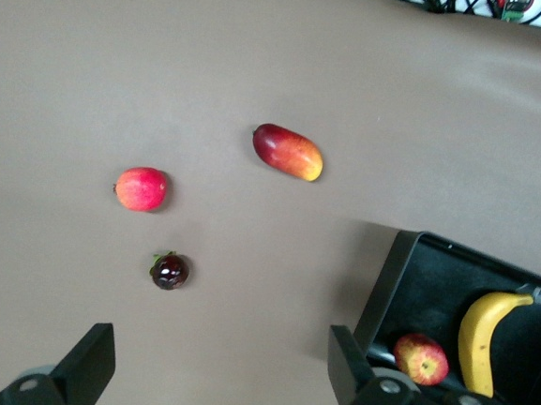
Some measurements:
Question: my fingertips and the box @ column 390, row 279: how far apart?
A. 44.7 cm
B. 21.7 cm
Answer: A

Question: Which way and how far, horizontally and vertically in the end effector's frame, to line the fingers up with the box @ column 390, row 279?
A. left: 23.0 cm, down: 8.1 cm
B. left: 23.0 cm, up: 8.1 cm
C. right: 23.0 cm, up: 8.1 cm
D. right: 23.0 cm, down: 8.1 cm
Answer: D

